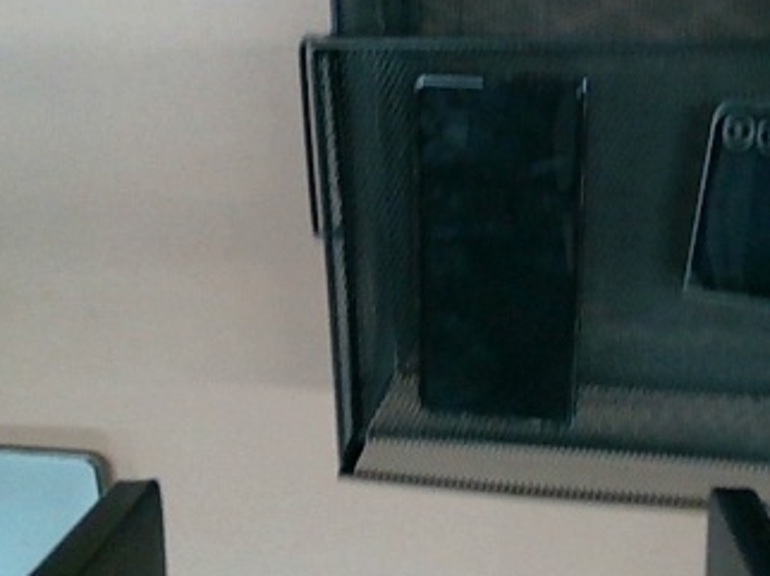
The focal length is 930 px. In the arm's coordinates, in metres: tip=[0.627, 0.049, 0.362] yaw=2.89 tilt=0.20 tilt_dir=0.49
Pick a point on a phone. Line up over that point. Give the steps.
Phone: pixel (503, 139)
Spot straight below the gripper: (557, 177)
Offset right in the image ≈ -0.023 m
Offset up in the image ≈ 0.016 m
Image right, in the arm's axes = (cos(yaw), sin(yaw)) = (cos(2.89), sin(2.89)) = (-0.969, 0.249)
Image up, in the arm's axes = (-sin(yaw), cos(yaw)) = (-0.249, -0.969)
Move = offset right × image right + offset up × image up = -0.023 × (-0.969, 0.249) + 0.016 × (-0.249, -0.969) = (0.018, -0.021) m
Goal = tip + move = (0.627, 0.049) + (0.018, -0.021) = (0.645, 0.028) m
Length of the move = √(0.018² + (-0.021)²) = 0.028 m
Lined up to begin with (within 0.02 m)? 0.028 ≥ 0.02, so no
